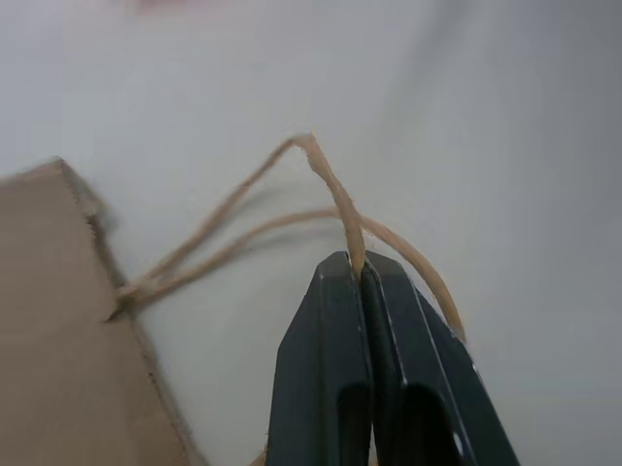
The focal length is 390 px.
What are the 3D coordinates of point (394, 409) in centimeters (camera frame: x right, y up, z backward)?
(1.3, -2.6, -5.8)

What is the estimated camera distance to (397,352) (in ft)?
0.197

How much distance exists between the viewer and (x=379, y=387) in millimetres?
62

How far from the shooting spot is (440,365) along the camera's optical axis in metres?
0.059

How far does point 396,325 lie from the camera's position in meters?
0.064

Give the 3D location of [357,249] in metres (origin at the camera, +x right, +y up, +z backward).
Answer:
(0.011, -0.003, -0.090)

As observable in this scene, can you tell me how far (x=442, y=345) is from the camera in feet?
0.206

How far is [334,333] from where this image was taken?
0.064 m

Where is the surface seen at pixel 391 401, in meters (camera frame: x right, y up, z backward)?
(0.013, -0.025, -0.059)

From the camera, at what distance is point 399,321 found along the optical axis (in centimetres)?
6.5

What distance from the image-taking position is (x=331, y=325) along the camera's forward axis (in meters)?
0.065

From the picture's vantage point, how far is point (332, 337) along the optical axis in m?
0.063
